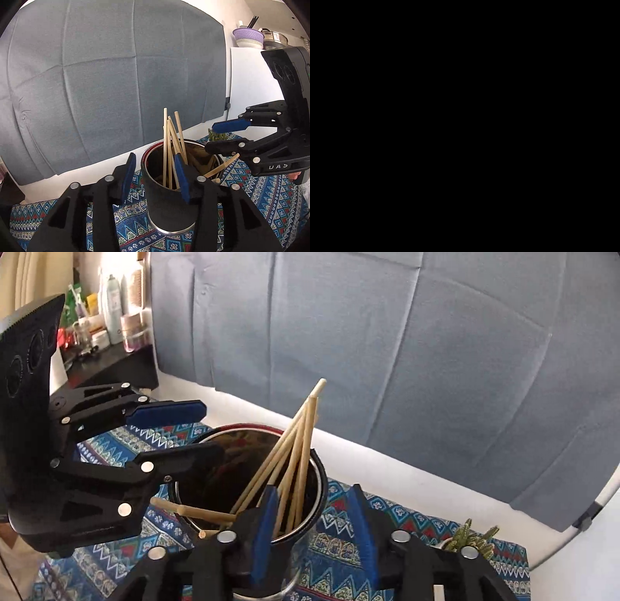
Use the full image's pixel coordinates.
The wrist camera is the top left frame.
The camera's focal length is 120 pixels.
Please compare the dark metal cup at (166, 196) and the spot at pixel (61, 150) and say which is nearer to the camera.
The dark metal cup at (166, 196)

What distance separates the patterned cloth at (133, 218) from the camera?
190 millimeters

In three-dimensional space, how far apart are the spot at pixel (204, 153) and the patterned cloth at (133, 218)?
194 millimeters

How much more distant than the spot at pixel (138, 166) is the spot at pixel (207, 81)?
142 millimeters

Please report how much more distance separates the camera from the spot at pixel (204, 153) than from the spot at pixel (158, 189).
54 millimeters

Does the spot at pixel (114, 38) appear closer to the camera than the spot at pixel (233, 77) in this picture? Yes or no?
Yes

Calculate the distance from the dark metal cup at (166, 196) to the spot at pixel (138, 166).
276 millimeters

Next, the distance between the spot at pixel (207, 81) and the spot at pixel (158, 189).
552 millimeters

